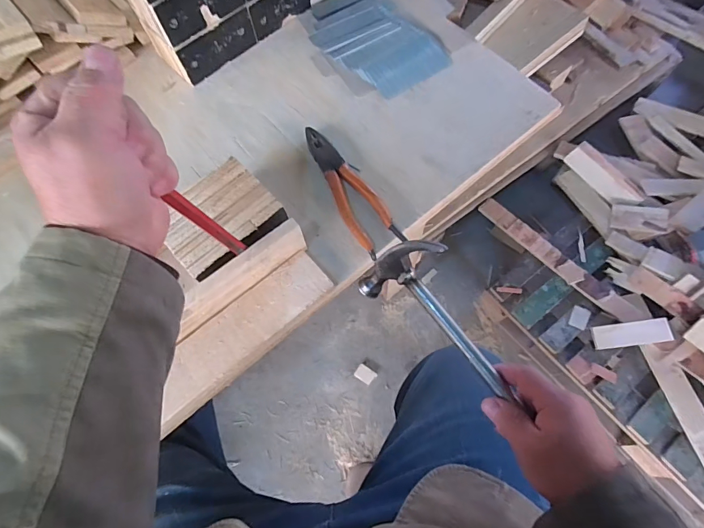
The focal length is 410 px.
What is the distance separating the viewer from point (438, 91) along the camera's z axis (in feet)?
1.793

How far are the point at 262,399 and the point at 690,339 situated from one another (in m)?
0.956

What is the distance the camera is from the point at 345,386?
102.7 cm

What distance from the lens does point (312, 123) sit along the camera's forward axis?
541 mm

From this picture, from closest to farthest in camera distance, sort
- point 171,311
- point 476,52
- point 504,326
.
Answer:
point 171,311 → point 476,52 → point 504,326

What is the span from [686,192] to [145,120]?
3.685ft

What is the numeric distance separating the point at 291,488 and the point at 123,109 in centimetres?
93.1

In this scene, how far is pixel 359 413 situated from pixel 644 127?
1.040 m

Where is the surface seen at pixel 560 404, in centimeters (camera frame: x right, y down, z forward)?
(17.3, 11.7, 33.8)

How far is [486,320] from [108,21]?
98.1cm

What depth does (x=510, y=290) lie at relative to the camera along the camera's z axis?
95.9 centimetres

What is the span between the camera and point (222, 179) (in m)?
0.452

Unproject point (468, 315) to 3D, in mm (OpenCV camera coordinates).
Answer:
(308, 137, 1077)

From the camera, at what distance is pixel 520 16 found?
0.959 metres

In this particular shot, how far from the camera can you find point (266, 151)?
53.9 centimetres

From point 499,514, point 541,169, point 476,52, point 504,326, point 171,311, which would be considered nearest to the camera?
point 171,311

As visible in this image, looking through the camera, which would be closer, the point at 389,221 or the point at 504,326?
the point at 389,221

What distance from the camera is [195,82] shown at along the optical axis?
58.6cm

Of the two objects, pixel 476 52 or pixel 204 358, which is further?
pixel 476 52

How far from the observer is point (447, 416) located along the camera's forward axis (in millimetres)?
533

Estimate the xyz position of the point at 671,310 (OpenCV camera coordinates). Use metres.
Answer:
(0.697, 0.101, 0.889)

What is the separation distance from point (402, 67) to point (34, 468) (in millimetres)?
573
